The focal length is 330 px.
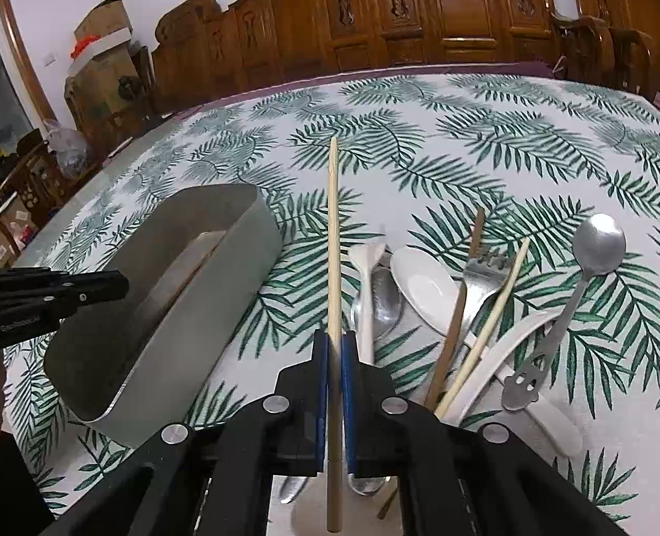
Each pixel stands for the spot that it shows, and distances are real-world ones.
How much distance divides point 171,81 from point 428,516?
7.009ft

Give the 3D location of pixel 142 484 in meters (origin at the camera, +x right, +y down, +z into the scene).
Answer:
(-0.042, 0.048, 0.051)

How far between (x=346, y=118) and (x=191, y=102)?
1587 millimetres

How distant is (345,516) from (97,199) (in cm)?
74.6

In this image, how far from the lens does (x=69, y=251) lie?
0.428 m

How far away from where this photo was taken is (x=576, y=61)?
1.774 ft

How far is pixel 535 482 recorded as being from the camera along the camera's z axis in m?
0.048

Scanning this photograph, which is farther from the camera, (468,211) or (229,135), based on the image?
(229,135)

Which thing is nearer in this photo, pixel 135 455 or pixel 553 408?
pixel 135 455

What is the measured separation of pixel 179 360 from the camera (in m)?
0.171

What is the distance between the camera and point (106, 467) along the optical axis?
6.12 inches

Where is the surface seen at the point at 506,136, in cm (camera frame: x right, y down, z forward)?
(20.0, -14.9, 30.6)

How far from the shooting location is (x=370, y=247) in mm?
211

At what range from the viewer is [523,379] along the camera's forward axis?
136 millimetres

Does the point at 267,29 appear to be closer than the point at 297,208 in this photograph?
No

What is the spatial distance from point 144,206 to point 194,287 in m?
0.341

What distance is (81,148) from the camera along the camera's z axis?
4.640 ft

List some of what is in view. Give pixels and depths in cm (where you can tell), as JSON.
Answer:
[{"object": "brown chopstick", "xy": [455, 324], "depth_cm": 16.8}, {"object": "tray", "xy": [209, 317], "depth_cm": 19.4}, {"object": "pale bamboo chopstick", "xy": [333, 222]}, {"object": "small round white dish", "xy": [346, 527]}, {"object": "fork", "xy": [483, 269], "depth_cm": 17.6}, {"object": "metal spoon", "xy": [599, 243], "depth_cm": 16.0}]
